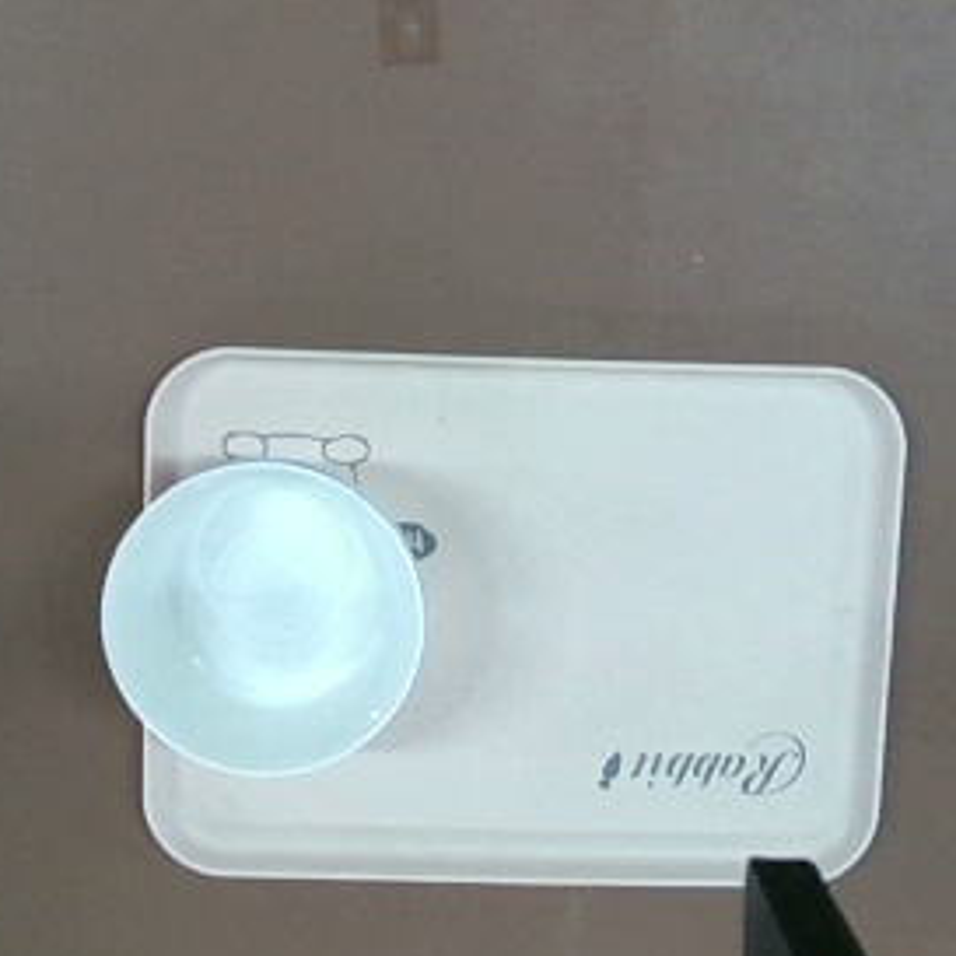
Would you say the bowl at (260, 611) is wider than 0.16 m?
no
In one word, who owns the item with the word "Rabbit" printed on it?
Unknown
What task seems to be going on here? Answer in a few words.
Moving a bowl on or off a tray
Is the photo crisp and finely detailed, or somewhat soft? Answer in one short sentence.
The photo is somewhat soft and lacks fine detail.
